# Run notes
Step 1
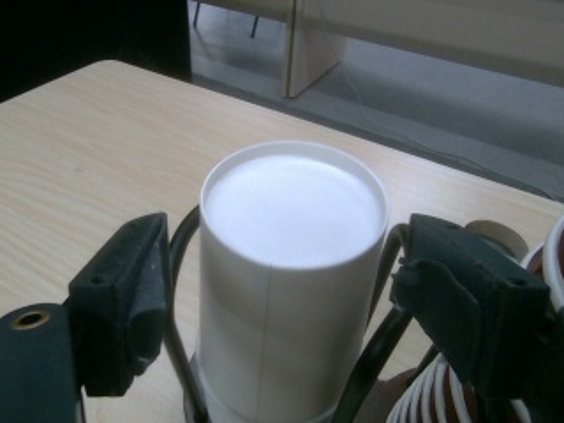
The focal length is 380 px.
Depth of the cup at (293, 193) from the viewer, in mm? 127
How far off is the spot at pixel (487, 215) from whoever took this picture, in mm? 354
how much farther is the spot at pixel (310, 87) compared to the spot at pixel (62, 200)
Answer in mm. 1631
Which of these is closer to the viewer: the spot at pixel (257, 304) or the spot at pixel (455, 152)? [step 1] spot at pixel (257, 304)
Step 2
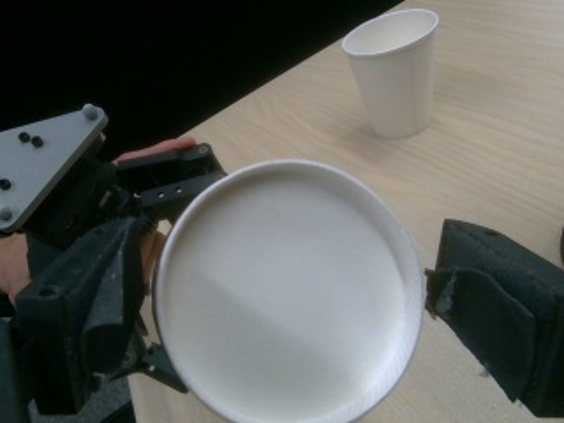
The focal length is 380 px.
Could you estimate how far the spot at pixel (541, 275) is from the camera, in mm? 73
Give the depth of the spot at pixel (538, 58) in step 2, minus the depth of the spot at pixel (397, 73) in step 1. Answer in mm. -1749
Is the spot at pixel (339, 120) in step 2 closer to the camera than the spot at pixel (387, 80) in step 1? Yes.
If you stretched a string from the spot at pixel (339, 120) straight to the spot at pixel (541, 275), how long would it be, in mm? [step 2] 367
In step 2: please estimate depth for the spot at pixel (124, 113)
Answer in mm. 572
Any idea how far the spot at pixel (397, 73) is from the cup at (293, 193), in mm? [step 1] 2229
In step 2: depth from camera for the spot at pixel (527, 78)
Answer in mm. 368
